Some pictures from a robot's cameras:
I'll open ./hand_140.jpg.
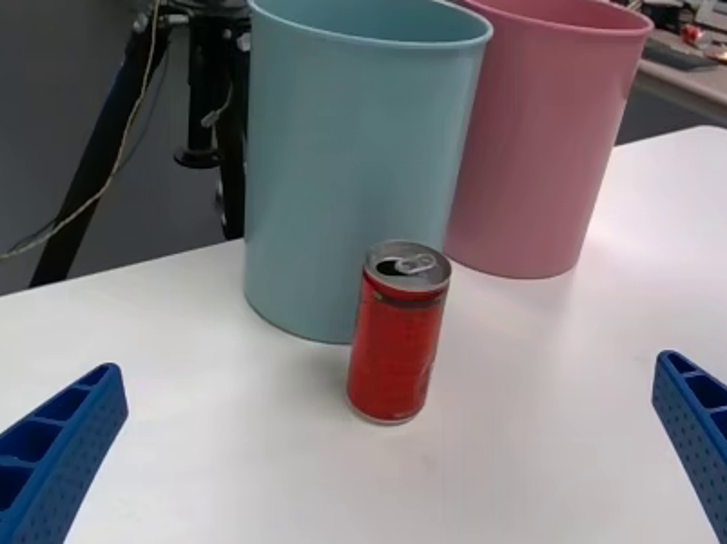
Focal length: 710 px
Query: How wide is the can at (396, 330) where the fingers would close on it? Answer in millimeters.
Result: 50
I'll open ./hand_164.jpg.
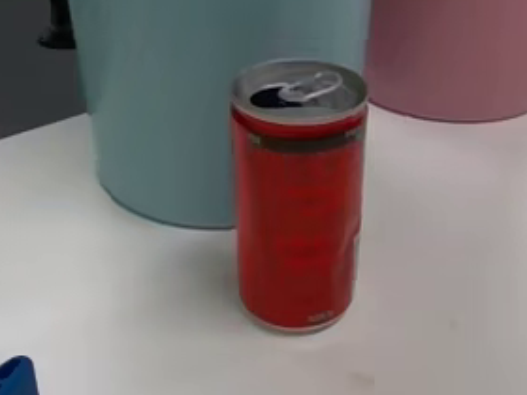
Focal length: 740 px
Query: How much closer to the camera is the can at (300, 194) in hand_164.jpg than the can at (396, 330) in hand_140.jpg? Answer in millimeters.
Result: 135
